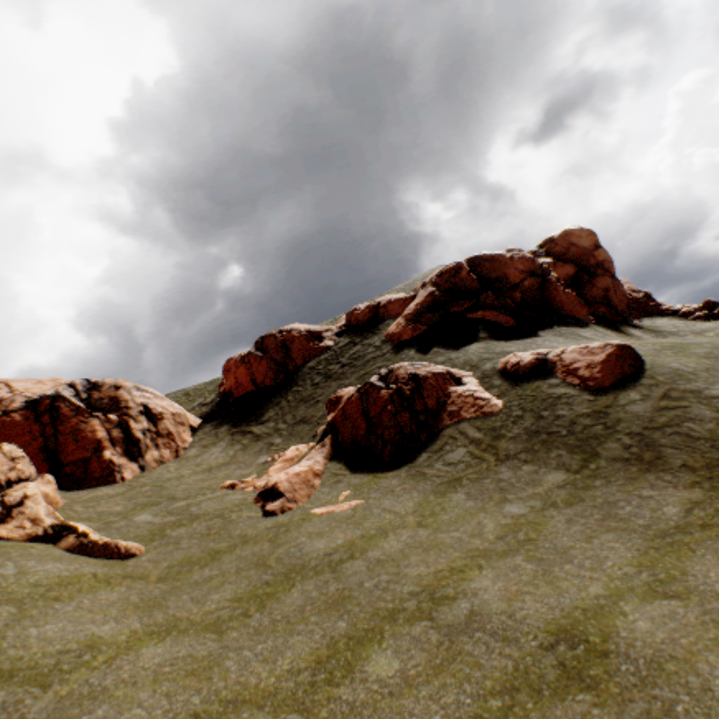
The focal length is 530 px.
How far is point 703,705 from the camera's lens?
706 centimetres

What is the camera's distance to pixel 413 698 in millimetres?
8262

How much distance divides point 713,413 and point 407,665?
12178 mm

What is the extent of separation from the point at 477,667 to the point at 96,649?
23.4ft

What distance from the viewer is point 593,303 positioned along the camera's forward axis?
121 ft

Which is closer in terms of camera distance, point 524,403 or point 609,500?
point 609,500

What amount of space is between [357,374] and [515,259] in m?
11.3

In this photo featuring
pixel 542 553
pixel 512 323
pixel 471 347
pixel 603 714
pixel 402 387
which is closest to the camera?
pixel 603 714

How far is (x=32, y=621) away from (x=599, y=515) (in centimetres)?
1310

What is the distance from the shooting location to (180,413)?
97.1 ft

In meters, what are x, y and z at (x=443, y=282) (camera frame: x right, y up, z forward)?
(4.79, 4.37, 30.21)

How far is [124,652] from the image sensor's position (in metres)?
9.93

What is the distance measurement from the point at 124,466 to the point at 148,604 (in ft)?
46.0

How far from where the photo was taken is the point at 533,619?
30.8ft

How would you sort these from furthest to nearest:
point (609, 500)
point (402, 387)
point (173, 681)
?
point (402, 387), point (609, 500), point (173, 681)

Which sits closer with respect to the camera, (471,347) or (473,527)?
(473,527)

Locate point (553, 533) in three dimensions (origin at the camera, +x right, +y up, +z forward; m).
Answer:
(4.66, -4.21, 12.72)

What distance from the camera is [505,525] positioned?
44.4ft

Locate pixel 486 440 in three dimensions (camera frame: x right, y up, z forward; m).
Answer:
(4.37, -2.82, 18.25)

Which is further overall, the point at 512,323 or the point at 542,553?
the point at 512,323

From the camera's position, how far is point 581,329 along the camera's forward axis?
28.1m

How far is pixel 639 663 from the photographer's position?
7.91 m

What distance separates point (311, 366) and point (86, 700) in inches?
929
